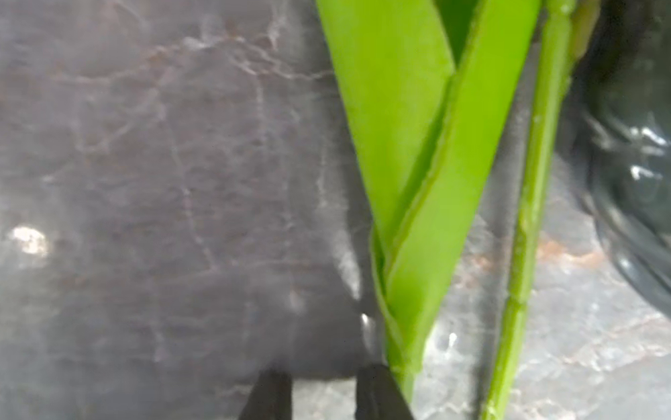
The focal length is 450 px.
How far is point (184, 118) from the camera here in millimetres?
76

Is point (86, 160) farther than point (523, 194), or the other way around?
point (523, 194)

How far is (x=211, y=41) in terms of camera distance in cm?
7.2

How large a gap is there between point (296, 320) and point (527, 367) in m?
0.063

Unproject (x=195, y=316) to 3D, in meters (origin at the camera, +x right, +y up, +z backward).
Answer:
(-0.028, -0.019, -0.092)

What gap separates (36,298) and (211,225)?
1.29 inches

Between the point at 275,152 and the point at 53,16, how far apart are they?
0.136 feet

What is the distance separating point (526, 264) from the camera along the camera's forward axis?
0.104 meters

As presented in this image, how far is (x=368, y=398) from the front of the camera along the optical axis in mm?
92

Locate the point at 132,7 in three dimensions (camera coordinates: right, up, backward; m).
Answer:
(-0.033, 0.030, -0.067)

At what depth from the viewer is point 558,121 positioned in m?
0.095

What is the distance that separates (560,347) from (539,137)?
0.059 meters

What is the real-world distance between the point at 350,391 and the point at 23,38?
3.62 inches

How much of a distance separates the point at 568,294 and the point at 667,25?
0.065 m

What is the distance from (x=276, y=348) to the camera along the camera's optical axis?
0.327 ft

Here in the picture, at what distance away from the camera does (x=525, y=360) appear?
0.398ft

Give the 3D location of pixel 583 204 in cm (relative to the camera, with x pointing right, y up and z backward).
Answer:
(5.7, 0.2, -10.7)

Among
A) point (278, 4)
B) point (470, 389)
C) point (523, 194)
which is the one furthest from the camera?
point (470, 389)

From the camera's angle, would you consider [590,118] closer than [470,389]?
Yes

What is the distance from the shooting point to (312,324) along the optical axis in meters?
0.100

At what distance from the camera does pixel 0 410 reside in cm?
8.9

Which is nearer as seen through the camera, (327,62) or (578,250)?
(327,62)

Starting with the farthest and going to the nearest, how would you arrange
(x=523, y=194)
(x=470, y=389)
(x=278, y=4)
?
(x=470, y=389), (x=523, y=194), (x=278, y=4)
